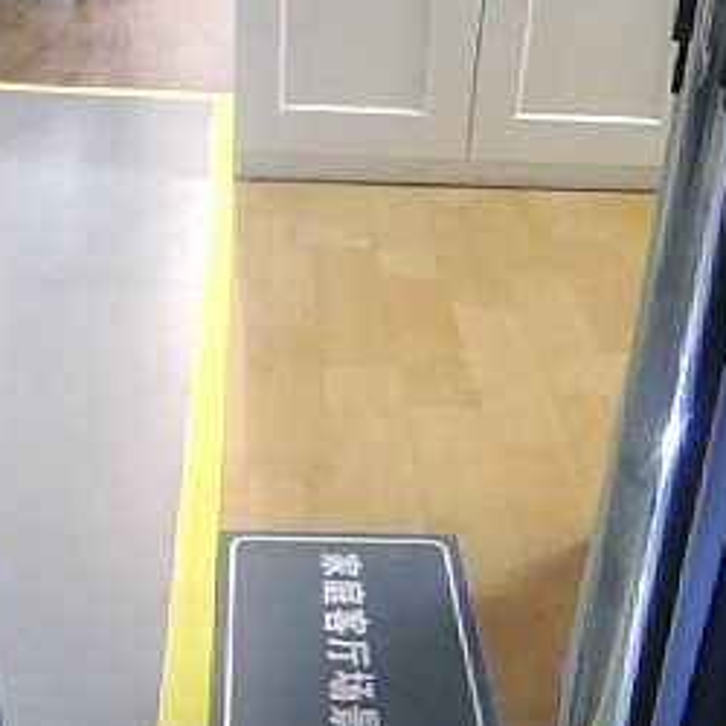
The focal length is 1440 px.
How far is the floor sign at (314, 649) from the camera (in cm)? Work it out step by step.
Real span ~ 29.3 cm
Endpoints: (223, 648), (479, 652)
Span in pixels = sqrt((479 - 223)**2 + (652 - 648)**2) = 256 px
Depth = focal length * real span / span in pixels = 1440 * 29.3 / 256 = 164.8 cm
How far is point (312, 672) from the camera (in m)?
1.61
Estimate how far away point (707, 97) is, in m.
0.83
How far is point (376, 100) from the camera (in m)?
2.96
